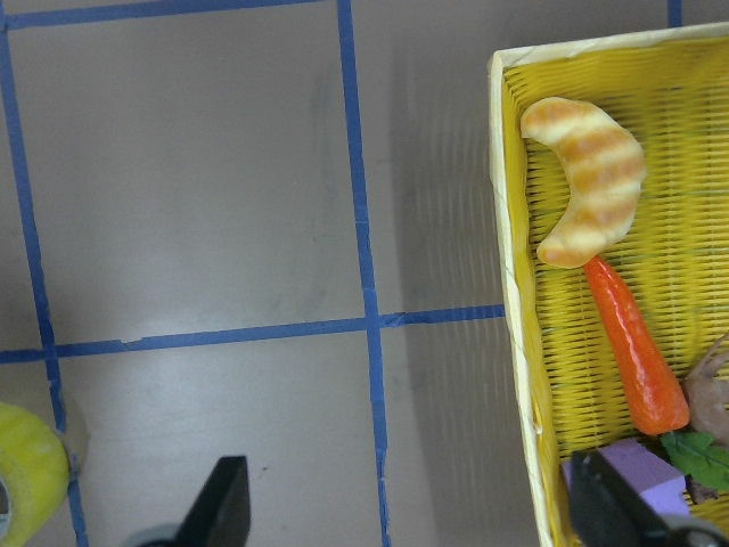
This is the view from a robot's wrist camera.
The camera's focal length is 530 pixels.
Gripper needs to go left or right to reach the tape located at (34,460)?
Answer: left
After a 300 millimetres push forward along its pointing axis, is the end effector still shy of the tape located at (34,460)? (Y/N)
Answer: N
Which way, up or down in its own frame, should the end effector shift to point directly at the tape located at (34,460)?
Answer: down
